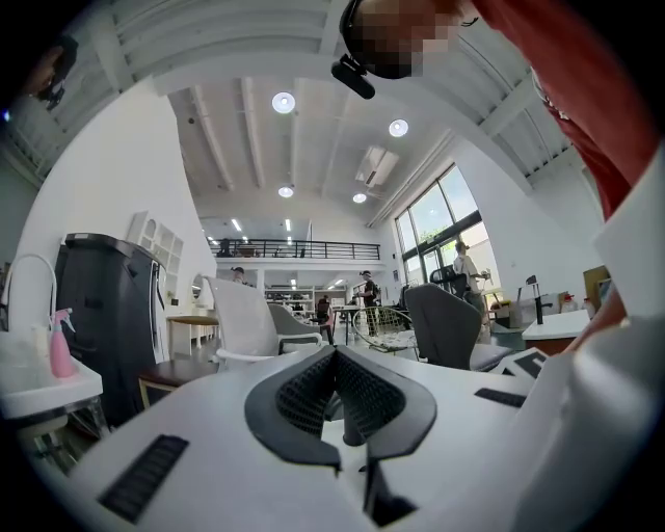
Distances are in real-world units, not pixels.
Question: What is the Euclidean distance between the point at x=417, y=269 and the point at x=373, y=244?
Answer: 205 cm

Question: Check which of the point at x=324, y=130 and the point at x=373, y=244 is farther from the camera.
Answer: the point at x=373, y=244

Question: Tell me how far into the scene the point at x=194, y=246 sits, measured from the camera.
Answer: 251 cm

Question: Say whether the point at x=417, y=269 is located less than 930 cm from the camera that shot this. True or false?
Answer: true

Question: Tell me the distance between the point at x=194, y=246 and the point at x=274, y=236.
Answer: 387 cm

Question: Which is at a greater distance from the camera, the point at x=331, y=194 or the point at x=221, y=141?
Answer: the point at x=331, y=194

